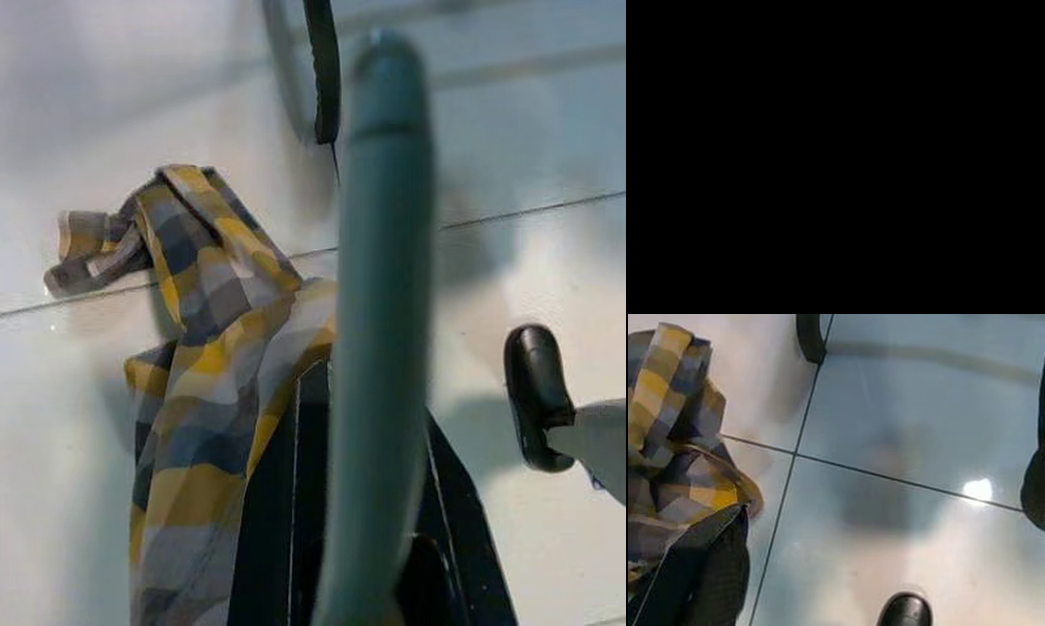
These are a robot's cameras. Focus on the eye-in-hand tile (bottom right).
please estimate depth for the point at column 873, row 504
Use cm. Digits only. 68.3
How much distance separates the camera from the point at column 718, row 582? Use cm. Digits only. 9.2
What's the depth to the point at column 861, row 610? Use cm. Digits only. 67.5
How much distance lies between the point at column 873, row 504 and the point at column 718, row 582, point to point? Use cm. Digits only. 59.6
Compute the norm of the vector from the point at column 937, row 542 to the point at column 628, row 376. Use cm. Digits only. 44.0
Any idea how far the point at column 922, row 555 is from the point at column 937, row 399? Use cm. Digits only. 21.2
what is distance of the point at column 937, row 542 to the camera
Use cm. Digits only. 66.7
